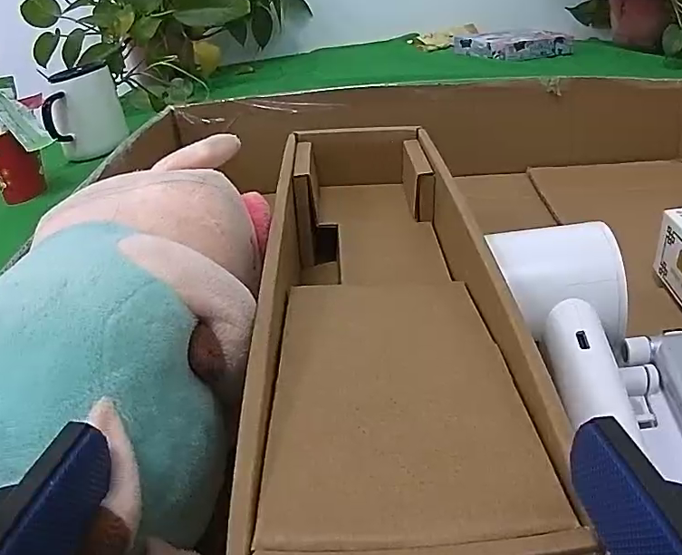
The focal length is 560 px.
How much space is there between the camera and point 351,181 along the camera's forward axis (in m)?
0.268

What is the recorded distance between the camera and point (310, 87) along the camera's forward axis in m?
0.717

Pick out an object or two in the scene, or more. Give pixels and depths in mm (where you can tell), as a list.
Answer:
- white mug (82, 111): 558 mm
- white hair dryer (563, 279)
- red cup (10, 170): 471 mm
- small patterned box (509, 43): 756 mm
- shallow cardboard box (627, 107): 322 mm

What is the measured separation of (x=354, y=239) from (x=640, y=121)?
24.0 cm

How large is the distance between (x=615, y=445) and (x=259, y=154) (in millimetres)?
301

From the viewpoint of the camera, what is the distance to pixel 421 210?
0.757ft

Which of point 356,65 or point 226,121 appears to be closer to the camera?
point 226,121

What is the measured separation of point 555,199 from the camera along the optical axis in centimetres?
31.5

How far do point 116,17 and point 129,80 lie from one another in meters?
0.103

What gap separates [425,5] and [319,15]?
20.8cm

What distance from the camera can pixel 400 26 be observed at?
1.006 m

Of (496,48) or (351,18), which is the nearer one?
(496,48)

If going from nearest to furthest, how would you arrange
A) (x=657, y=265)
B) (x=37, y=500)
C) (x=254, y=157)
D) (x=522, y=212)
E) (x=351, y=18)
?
(x=37, y=500) < (x=657, y=265) < (x=522, y=212) < (x=254, y=157) < (x=351, y=18)

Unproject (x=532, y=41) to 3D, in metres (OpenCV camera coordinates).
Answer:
(0.292, -0.358, 0.760)

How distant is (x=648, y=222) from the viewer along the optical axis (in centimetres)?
28.1

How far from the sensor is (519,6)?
966 mm

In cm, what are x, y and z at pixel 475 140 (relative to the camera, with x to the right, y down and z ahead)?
(8.6, -8.7, 33.9)

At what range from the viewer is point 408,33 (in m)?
1.011
